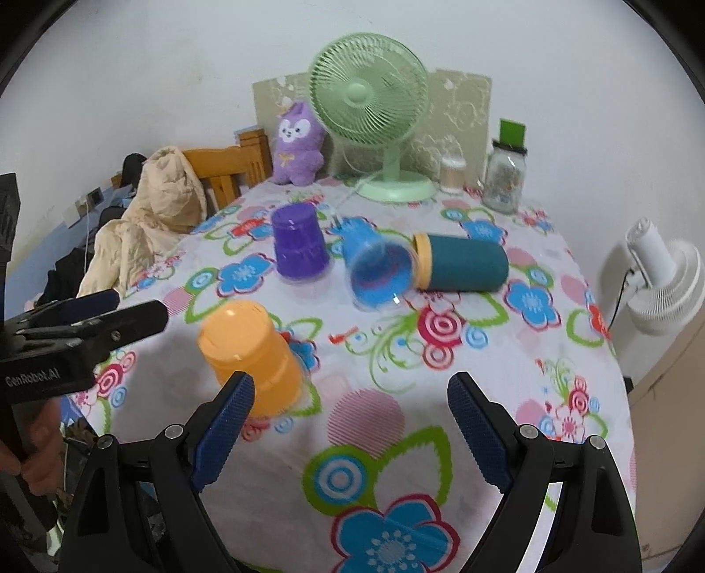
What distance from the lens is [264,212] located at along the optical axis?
1.634ft

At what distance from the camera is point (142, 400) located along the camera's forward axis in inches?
8.06

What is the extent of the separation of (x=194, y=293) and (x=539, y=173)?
0.74m

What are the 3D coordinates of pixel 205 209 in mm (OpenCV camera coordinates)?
(-496, -316, 793)

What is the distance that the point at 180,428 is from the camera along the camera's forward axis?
0.07 meters

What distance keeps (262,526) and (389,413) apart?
0.13 metres

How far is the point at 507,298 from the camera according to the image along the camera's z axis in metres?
0.28

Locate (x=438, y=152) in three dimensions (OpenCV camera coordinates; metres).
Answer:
(0.206, -0.348, 0.543)

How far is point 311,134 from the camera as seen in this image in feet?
1.74

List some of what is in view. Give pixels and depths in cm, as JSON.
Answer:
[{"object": "teal bottle", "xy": [463, 262], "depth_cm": 26.7}]

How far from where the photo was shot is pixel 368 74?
1.027 ft

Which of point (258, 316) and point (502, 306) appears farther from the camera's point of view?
point (502, 306)

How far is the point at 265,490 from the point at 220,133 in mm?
888

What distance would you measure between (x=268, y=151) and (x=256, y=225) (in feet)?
1.13

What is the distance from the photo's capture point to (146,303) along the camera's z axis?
0.377 ft

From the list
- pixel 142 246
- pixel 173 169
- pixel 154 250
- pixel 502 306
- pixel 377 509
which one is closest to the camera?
pixel 377 509

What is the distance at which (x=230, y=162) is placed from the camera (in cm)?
66.8

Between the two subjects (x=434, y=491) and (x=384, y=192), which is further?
(x=384, y=192)
